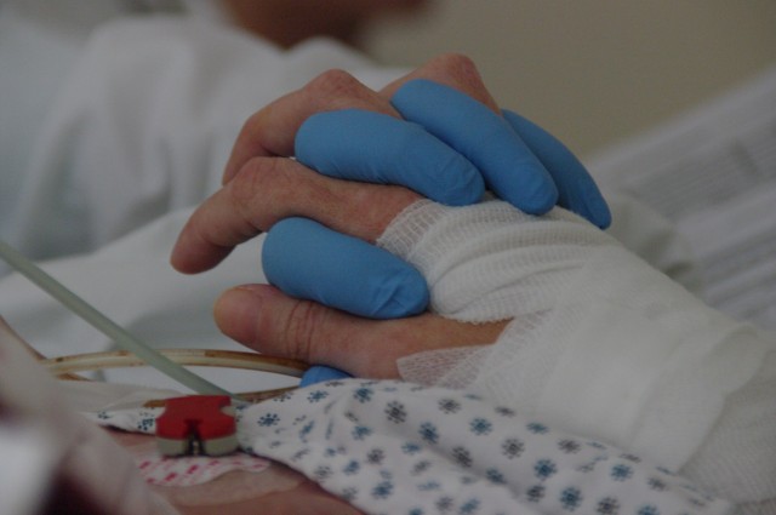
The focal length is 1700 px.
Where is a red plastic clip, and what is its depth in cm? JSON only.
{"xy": [197, 425], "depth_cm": 52.4}
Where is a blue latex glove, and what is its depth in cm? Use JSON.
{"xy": [427, 167], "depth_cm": 58.7}
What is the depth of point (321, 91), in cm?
63.7
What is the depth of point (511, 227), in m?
0.578
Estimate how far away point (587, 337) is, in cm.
54.1
